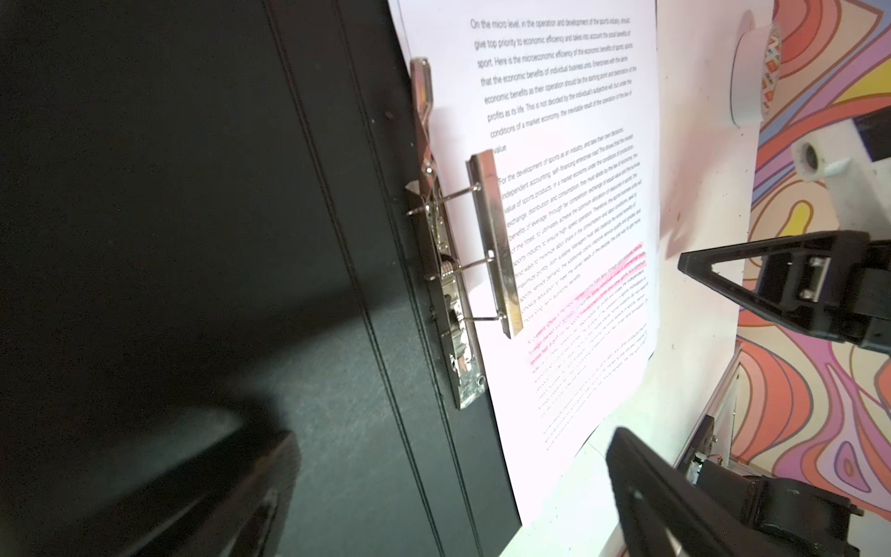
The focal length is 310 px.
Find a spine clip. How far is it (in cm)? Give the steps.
Pixel: (494, 242)
Opposite edges: (416, 237), (504, 222)
Size in the image = √((504 − 416)² + (237 − 222)²) = 89 px
Physical size ≈ 3.5 cm
Depth = focal length × physical size ÷ size in the image = 310 × 3.5 ÷ 89 = 12.2 cm
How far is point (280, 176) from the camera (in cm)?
9.1
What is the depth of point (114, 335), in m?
0.075
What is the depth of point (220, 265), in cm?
8.5
